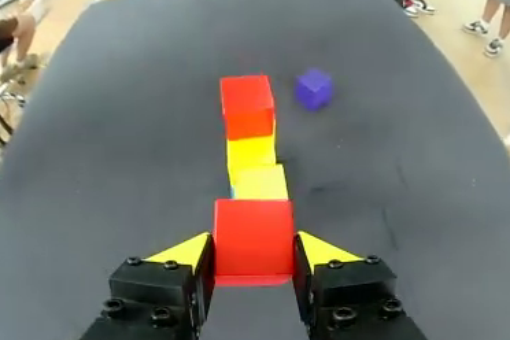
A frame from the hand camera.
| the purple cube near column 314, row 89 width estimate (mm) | 45 |
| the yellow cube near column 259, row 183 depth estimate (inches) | 6.6 |
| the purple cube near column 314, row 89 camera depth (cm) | 30.5 |
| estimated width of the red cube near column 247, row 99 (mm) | 29 |
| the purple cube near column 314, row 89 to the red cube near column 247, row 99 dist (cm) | 15.1 |
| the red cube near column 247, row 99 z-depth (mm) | 171 |
